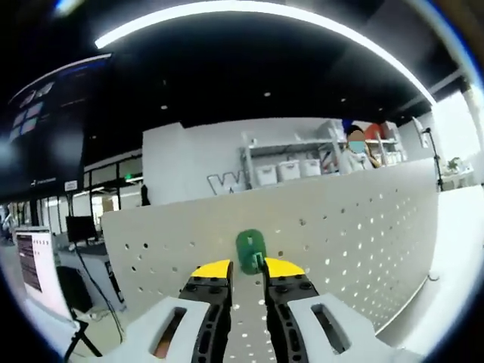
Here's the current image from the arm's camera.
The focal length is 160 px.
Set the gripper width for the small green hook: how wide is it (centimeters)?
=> 2.5 centimeters
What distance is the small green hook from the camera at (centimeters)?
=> 13.4 centimeters
